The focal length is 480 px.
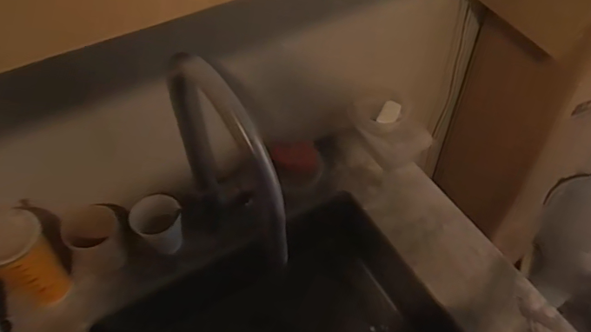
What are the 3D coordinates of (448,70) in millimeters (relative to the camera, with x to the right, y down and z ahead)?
(349, -216, 1071)

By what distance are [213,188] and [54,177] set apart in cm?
24.8

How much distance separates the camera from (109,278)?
2.705 feet

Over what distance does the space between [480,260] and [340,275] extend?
0.27 meters

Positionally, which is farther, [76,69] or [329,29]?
[329,29]

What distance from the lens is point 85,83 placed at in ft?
2.19

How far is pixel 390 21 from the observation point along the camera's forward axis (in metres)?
0.95

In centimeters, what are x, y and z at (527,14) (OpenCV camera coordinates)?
(39.4, -25.7, 78.5)

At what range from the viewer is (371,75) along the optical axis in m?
1.03

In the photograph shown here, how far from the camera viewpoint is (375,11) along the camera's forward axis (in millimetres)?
921

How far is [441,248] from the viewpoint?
834 mm

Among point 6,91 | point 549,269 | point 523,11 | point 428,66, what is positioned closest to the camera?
point 6,91

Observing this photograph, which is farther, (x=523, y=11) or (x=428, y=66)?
(x=428, y=66)

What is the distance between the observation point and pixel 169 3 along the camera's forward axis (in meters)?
0.27

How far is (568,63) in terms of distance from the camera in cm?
79.7

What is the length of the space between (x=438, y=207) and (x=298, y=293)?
1.011 ft

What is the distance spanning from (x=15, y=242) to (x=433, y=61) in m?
0.84

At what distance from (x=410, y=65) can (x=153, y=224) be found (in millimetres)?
625

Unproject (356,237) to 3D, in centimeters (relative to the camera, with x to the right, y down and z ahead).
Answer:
(12.0, 14.0, 94.1)

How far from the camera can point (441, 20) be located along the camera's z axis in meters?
0.97

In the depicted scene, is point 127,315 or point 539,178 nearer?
point 127,315

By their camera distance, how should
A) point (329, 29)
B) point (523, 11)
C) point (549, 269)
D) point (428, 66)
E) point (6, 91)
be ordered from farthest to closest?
point (549, 269) > point (428, 66) > point (329, 29) > point (523, 11) > point (6, 91)

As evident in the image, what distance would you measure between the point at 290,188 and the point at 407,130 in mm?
248
